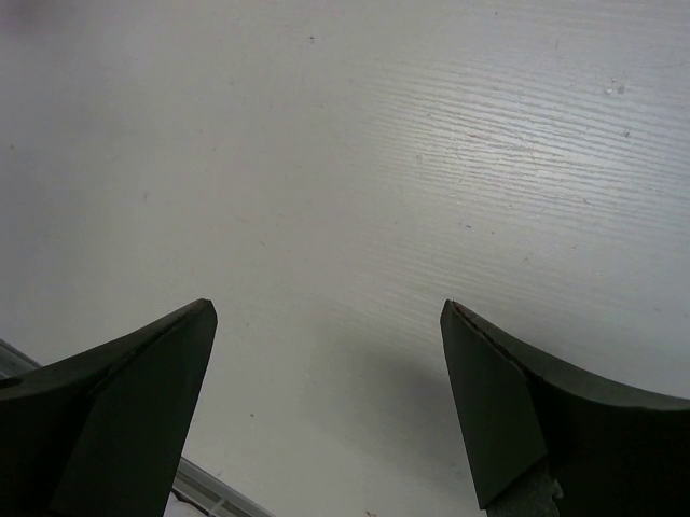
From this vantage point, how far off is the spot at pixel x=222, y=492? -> about 33.8 centimeters
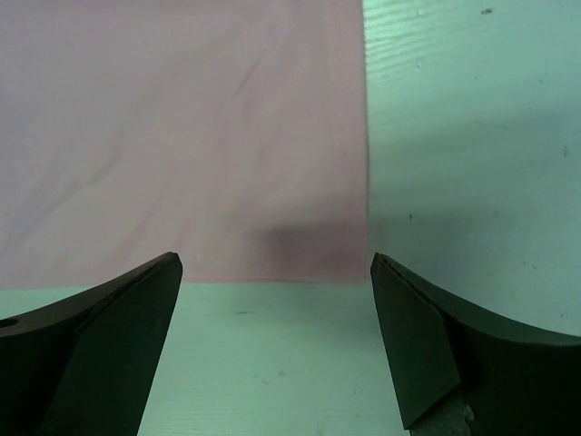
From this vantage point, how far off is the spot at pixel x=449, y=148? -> about 17.5 centimeters
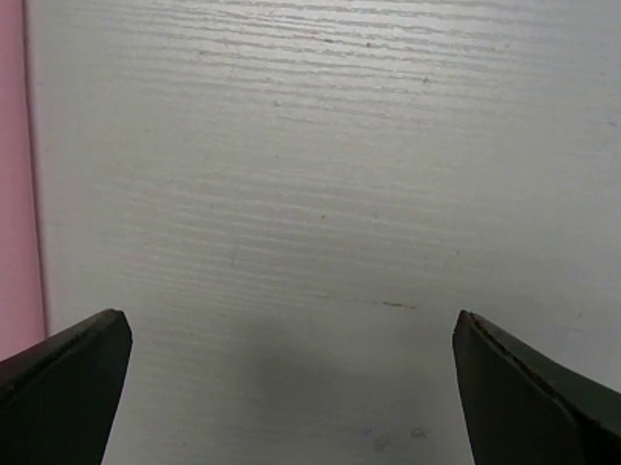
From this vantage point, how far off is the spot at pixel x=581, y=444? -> about 7.9 centimeters
